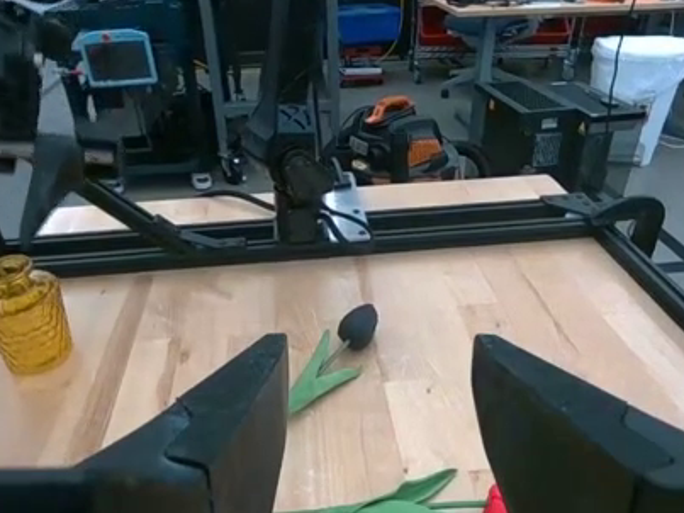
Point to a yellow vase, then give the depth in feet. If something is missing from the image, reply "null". 21,313, 1.6 feet
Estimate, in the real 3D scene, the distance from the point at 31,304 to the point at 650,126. 9.9 feet
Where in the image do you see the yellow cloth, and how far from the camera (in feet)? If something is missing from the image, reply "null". null
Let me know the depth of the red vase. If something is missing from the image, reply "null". null
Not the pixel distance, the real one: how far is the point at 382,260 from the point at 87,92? 7.9 feet
